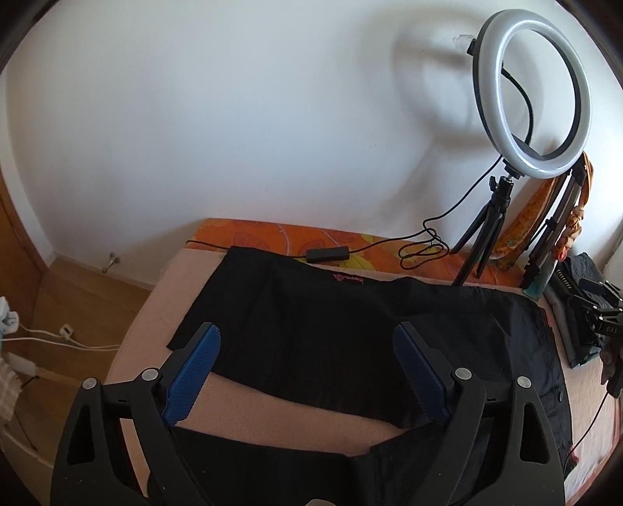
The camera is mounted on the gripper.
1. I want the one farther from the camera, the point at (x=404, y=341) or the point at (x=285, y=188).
The point at (x=285, y=188)
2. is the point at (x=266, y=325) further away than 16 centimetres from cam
Yep
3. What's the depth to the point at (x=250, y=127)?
Approximately 33.1 centimetres
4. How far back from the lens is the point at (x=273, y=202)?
Approximately 42.7 centimetres
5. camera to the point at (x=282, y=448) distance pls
Approximately 18.4 centimetres
